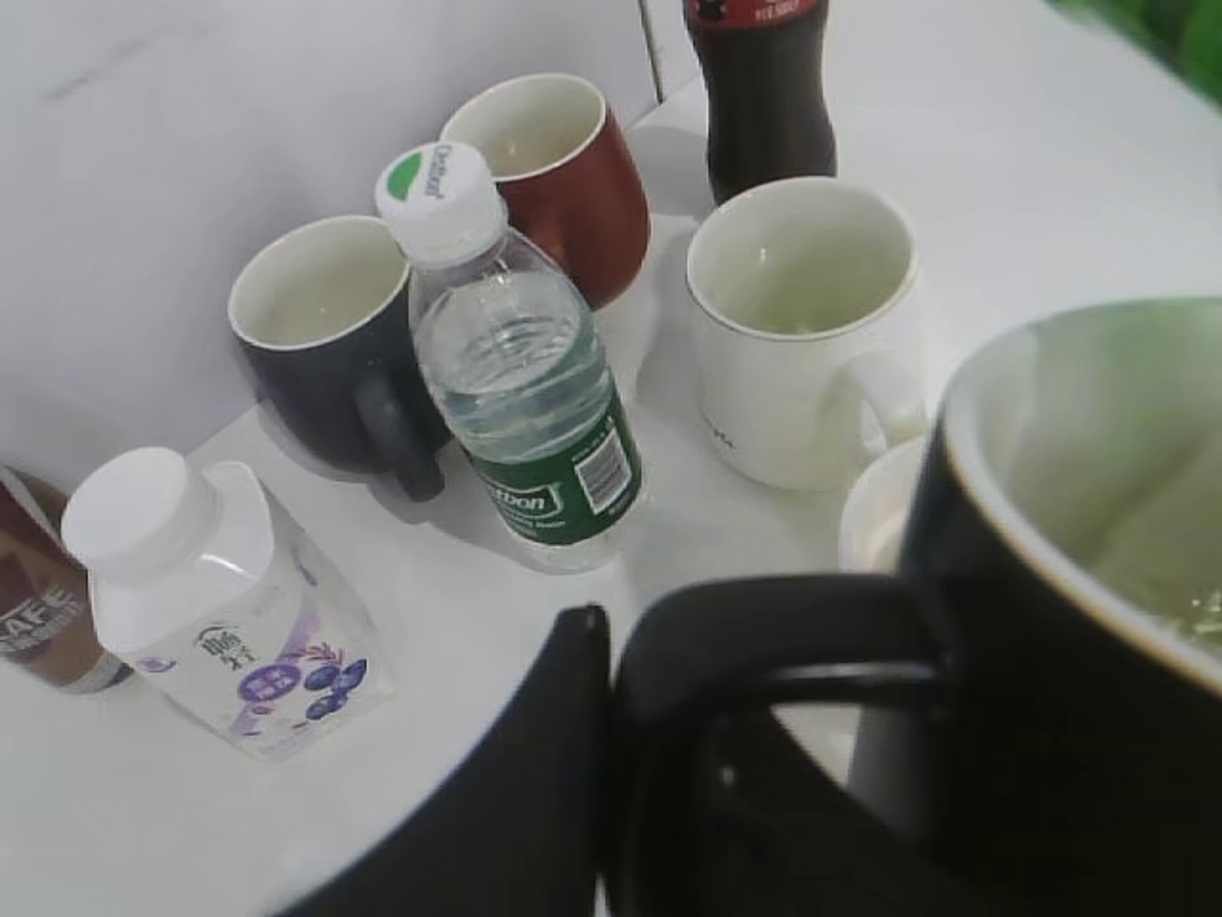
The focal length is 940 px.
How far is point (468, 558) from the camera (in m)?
0.381
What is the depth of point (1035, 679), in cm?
8.0
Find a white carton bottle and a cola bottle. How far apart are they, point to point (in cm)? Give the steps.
White carton bottle: at (210, 593), depth ≈ 27.9 cm
Cola bottle: at (760, 86), depth ≈ 40.1 cm
Gap in the image plane ≈ 26.5 cm
Depth gap = 40.1 - 27.9 = 12.2 cm
Total distance = √(gap in the image plane² + depth gap²) = √(26.5² + 12.2²) = 29.2 cm
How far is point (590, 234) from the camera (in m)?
0.423
